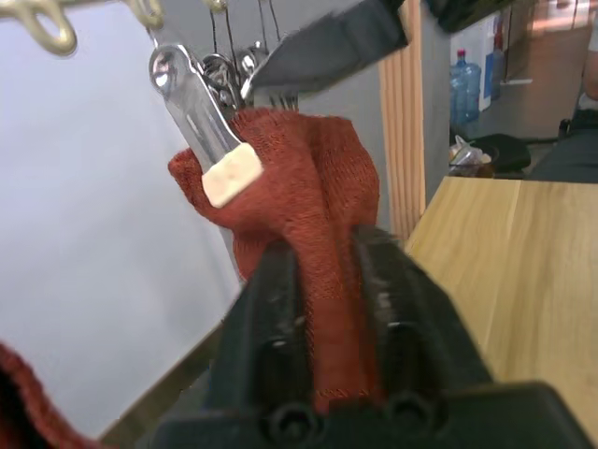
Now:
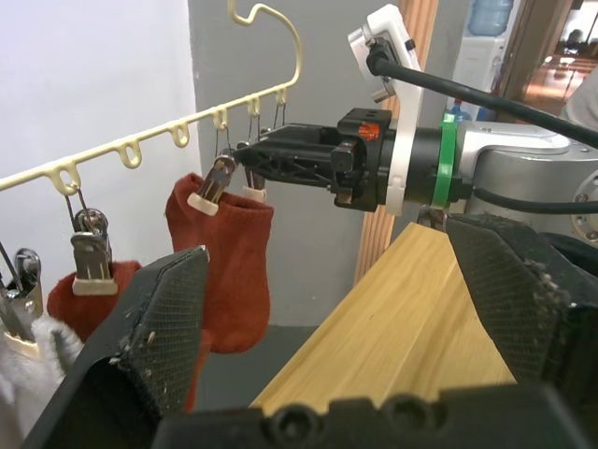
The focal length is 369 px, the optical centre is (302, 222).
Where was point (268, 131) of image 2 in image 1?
moved
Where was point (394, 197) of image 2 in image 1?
moved
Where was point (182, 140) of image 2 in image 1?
moved
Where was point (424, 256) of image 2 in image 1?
[472, 211]
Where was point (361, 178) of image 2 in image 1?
moved
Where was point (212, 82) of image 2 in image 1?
hidden
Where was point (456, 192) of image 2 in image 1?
moved
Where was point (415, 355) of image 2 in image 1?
[499, 337]
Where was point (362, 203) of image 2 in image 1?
moved
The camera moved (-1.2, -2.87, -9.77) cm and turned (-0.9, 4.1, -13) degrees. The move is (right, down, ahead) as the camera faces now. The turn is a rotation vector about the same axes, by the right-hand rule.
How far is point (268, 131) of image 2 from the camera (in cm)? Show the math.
Match in image 1: it moved, so can't triangulate
Depth ≈ 23.6 cm
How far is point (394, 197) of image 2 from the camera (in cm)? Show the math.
Match in image 1: it moved, so can't triangulate
Depth ≈ 22.0 cm
